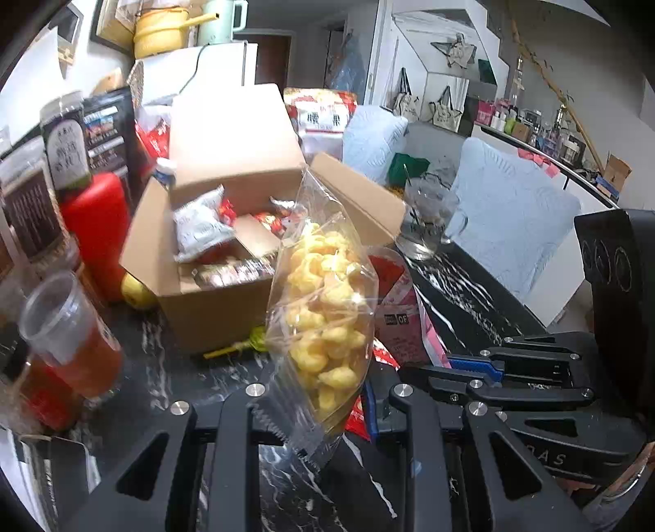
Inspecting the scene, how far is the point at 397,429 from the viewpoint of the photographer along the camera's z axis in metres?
0.07

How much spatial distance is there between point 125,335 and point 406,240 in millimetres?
411

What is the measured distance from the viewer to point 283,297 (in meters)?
0.08

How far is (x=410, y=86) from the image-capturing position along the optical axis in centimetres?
167.4

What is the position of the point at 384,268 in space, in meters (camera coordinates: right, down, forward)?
(0.031, -0.005, 0.130)

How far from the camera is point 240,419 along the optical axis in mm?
64

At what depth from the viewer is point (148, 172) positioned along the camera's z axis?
0.31 m

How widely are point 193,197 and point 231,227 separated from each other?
97 mm

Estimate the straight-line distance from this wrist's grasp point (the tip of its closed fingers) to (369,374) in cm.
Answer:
4.3

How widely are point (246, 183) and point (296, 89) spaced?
0.962 ft

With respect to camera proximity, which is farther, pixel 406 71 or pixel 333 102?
pixel 406 71

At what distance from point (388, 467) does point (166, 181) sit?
440mm

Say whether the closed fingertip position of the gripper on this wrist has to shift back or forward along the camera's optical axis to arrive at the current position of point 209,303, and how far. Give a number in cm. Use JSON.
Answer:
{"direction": "forward", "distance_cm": 5.6}

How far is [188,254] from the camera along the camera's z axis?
27.9cm

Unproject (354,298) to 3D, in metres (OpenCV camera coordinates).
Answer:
(0.009, 0.007, 0.078)

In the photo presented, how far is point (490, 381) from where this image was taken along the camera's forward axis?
100 millimetres

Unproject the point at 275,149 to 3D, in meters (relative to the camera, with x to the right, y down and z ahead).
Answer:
(-0.087, -0.218, 0.387)

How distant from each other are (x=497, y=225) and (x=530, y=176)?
209 millimetres

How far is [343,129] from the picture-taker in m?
0.50

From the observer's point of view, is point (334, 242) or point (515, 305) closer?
point (334, 242)

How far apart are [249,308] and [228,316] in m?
0.02

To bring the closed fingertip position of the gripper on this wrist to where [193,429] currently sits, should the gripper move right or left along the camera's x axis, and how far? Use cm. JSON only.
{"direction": "left", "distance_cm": 4.2}

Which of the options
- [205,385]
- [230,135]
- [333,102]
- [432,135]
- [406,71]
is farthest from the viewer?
[432,135]

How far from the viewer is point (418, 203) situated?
1.077 ft

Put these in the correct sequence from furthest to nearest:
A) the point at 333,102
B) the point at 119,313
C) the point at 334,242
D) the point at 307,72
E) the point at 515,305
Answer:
1. the point at 307,72
2. the point at 333,102
3. the point at 515,305
4. the point at 119,313
5. the point at 334,242

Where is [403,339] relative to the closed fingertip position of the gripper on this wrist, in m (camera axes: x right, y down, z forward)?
(0.044, 0.000, 0.004)

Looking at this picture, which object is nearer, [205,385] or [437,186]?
[205,385]
